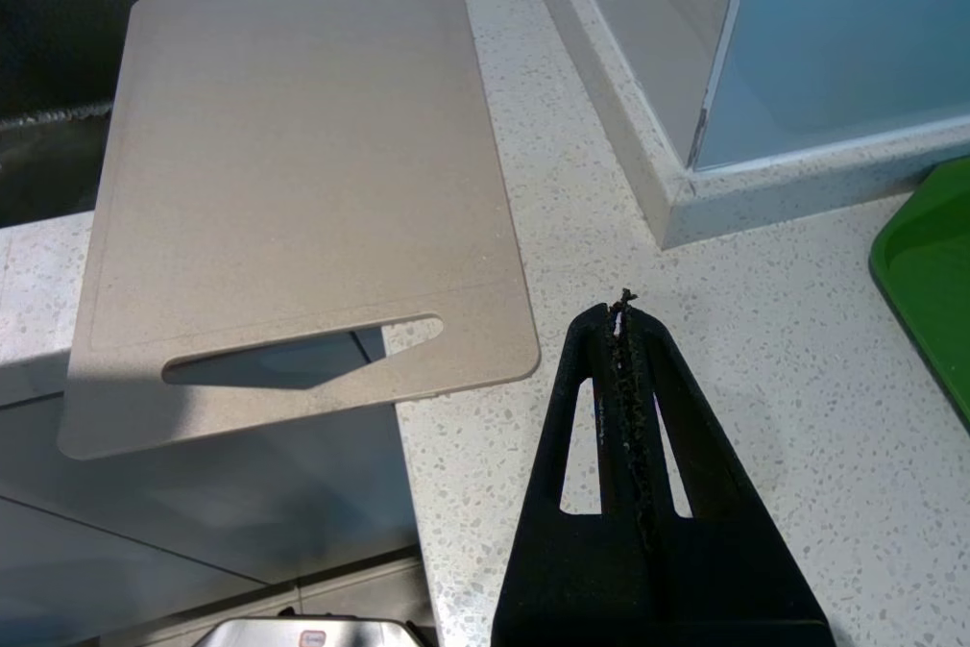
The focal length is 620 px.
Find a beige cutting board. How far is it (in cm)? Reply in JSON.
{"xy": [301, 214], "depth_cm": 37.5}
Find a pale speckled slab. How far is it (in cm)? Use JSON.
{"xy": [945, 602], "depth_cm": 27.3}
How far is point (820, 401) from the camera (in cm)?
32.0
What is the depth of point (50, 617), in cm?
81.3
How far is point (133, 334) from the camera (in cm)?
33.6
